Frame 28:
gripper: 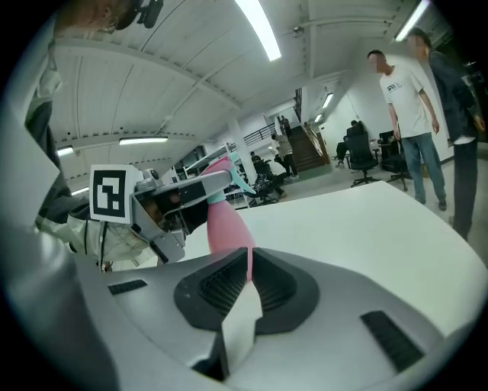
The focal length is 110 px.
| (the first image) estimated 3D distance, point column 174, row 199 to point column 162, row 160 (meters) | 4.8 |
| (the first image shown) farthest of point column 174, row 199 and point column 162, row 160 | point column 162, row 160 |
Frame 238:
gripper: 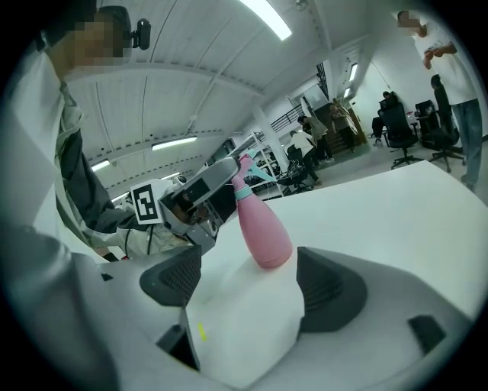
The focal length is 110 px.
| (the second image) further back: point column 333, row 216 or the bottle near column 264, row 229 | point column 333, row 216 |
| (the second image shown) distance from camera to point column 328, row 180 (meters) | 2.3 |
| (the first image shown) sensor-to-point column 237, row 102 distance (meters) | 2.5 |
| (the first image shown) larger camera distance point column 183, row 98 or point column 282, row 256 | point column 183, row 98 |
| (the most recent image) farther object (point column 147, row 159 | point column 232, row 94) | point column 147, row 159 |
